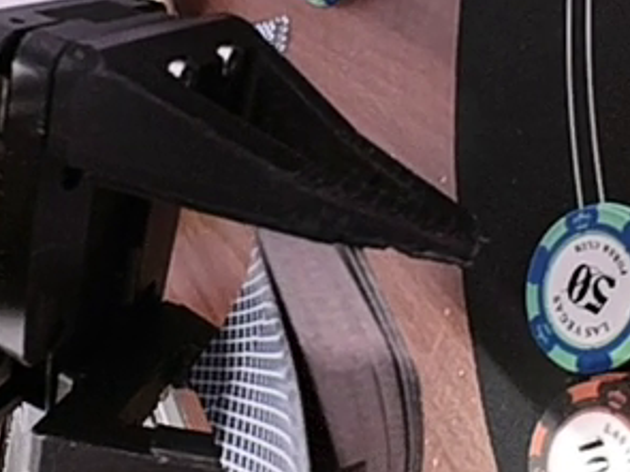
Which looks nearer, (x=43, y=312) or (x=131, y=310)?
(x=43, y=312)

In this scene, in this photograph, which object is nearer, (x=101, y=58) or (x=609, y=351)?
(x=101, y=58)

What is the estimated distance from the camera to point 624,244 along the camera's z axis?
0.156m

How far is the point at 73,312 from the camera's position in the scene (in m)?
0.156

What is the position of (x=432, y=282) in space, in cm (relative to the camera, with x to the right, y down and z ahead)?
(3.6, 1.5, 22.5)

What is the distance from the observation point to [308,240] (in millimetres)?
128

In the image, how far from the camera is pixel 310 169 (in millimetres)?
128

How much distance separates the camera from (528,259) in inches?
7.48

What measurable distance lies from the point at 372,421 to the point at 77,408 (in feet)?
0.255

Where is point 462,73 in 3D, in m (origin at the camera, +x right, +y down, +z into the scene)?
(0.046, -0.050, 0.218)

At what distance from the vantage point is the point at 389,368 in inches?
4.74

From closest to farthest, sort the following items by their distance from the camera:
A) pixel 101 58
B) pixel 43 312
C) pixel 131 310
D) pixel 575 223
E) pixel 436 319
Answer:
pixel 101 58, pixel 43 312, pixel 575 223, pixel 131 310, pixel 436 319

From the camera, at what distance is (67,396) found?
6.35 inches

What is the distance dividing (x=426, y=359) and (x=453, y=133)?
7.1 centimetres

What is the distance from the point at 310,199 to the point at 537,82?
99 mm

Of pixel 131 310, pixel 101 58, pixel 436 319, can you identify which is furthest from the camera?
pixel 436 319

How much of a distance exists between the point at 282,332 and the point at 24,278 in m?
0.052

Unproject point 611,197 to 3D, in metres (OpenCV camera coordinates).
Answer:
(0.073, -0.008, 0.168)

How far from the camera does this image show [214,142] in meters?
0.119

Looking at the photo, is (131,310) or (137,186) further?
(131,310)

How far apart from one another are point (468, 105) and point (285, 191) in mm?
110

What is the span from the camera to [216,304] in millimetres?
351

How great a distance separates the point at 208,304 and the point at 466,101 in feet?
0.625
